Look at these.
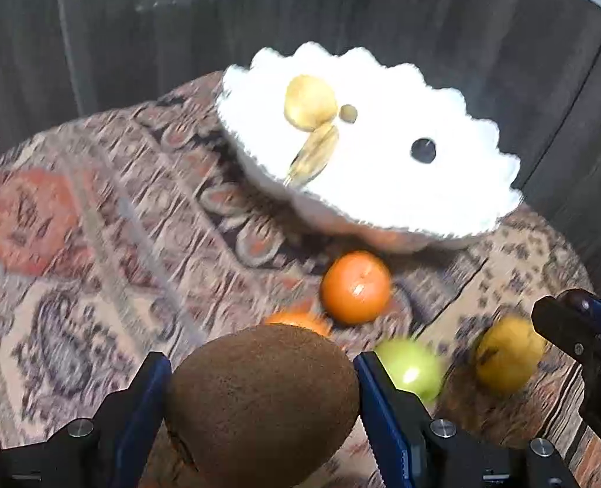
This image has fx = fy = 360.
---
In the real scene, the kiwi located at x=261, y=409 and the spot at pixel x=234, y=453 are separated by 1.4 centimetres, point to point.
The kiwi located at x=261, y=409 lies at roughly 8.6 centimetres from the camera.
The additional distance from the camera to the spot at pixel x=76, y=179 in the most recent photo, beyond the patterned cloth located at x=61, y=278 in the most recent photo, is 6.2 centimetres.
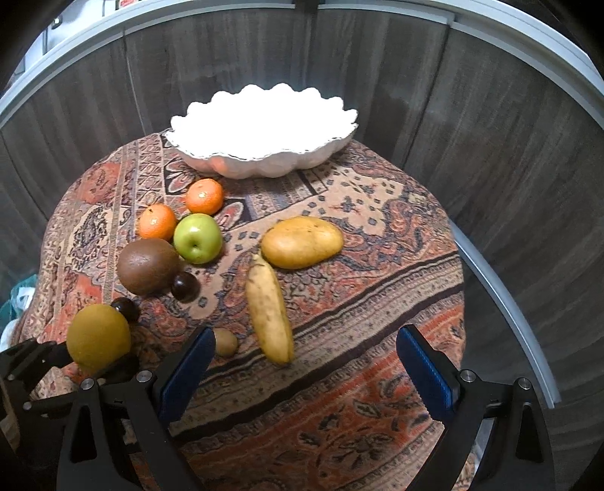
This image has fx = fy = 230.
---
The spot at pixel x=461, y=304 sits 21.2 centimetres from the camera.
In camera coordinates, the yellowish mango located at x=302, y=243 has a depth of 20.0 centimetres.
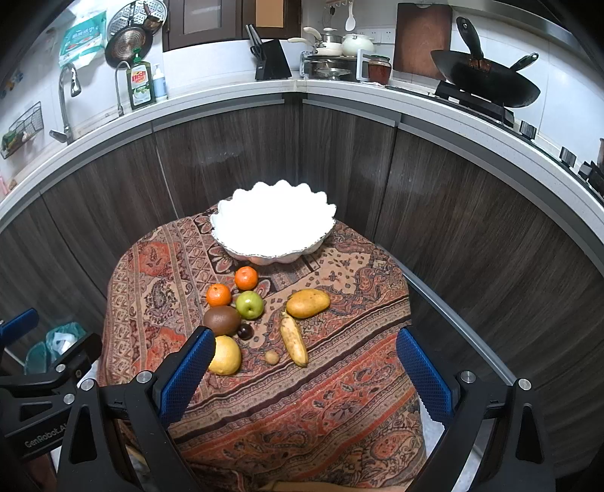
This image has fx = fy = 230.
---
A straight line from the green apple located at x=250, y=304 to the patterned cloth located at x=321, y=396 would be 18.8 centimetres long.
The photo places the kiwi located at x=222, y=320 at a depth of 34.5 centimetres.
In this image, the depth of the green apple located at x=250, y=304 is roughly 37.5 centimetres.
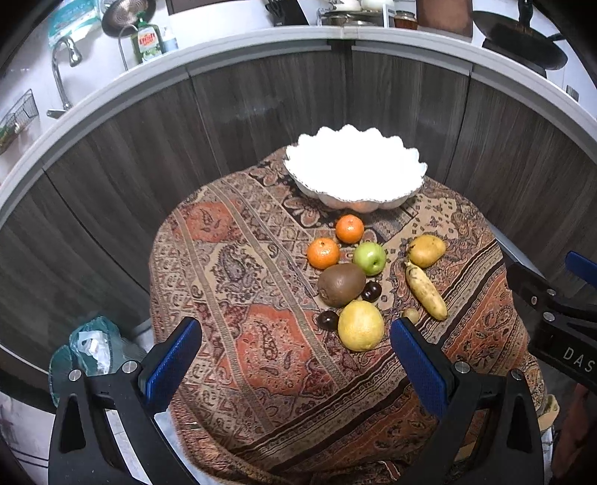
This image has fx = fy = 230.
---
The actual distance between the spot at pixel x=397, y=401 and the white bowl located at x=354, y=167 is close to 46.1 centimetres.
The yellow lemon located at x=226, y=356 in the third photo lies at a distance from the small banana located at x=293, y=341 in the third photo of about 10.5 centimetres.
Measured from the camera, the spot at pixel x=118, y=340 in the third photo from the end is 12.2 centimetres away.
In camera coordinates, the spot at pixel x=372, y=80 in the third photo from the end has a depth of 33.6 centimetres.
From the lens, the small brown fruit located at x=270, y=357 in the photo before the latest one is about 33.0 centimetres away.
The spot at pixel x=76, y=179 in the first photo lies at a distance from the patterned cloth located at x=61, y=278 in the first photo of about 10.9 centimetres.
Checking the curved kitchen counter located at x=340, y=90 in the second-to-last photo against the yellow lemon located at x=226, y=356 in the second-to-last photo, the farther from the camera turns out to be the curved kitchen counter.
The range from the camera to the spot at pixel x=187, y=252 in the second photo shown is 19.4 centimetres.
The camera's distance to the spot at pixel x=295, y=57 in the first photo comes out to 36.2 centimetres.
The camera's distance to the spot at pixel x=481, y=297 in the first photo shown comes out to 27.3 centimetres.
